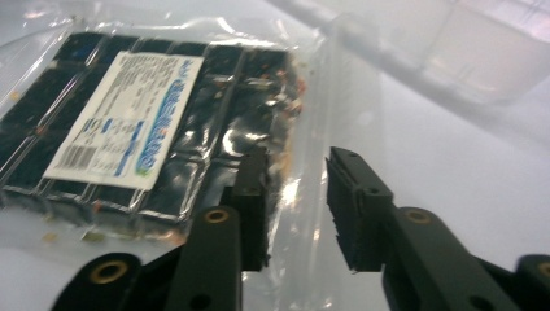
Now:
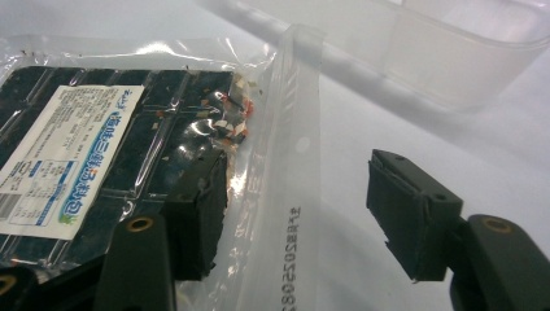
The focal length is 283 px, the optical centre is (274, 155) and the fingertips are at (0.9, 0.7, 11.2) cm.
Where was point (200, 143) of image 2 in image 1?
[263, 113]
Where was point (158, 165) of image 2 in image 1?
[224, 131]
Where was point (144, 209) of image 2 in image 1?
[214, 168]
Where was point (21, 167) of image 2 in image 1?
[92, 124]
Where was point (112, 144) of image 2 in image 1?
[178, 108]
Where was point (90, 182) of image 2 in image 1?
[161, 140]
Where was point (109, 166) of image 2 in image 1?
[177, 128]
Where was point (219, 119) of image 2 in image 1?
[278, 94]
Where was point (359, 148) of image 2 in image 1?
[402, 130]
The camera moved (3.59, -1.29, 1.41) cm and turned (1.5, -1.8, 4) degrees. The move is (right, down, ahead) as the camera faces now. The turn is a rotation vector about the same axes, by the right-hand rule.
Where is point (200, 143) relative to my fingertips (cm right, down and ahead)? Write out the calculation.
In image 1: (263, 113)
Lens distortion: small
With the camera's turn undone = (263, 113) rotated by (-1.5, 1.8, -4) degrees = (269, 121)
Shift in x = 269 − 200 = 69 px
Pixels from centre = 269 − 274 = -5 px
Depth = (focal length × move right − pixels from centre × move ahead) ÷ shift = (283 × 3.59 − (-5) × 1.41) ÷ 69 = (1015.97 − (-7.05)) ÷ 69 = 1023.02 ÷ 69 = 14.8 cm
Right of the camera = (x − centre x) × depth ÷ focal length = (200 − 274) × 14.8 ÷ 283 = -3.9 cm
Down from the camera = (y − centre y) × depth ÷ focal length = (143 − 155) × 14.8 ÷ 283 = -0.6 cm
From the fingertips = (right, down, depth) − fingertips = (-3.9, -0.6, 14.8) − (0.9, 0.7, 11.2) = (-4.8, -1.3, 3.6) cm
Would the fingertips close on that exact spot? no
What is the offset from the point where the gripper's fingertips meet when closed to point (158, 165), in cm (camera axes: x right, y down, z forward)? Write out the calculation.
In image 1: (224, 131)
Lens distortion: small
With the camera's turn undone = (224, 131) rotated by (-1.5, 1.8, -4) degrees = (232, 142)
Shift in x = 232 − 158 = 74 px
Pixels from centre = 232 − 274 = -42 px
Depth = (focal length × move right − pixels from centre × move ahead) ÷ shift = (283 × 3.59 − (-42) × 1.41) ÷ 74 = (1015.97 − (-59.22)) ÷ 74 = 1075.19 ÷ 74 = 14.5 cm
Right of the camera = (x − centre x) × depth ÷ focal length = (158 − 274) × 14.5 ÷ 283 = -5.9 cm
Down from the camera = (y − centre y) × depth ÷ focal length = (165 − 155) × 14.5 ÷ 283 = 0.5 cm
From the fingertips = (right, down, depth) − fingertips = (-5.9, 0.5, 14.5) − (0.9, 0.7, 11.2) = (-6.8, -0.2, 3.3) cm
Would the fingertips close on that exact spot? no
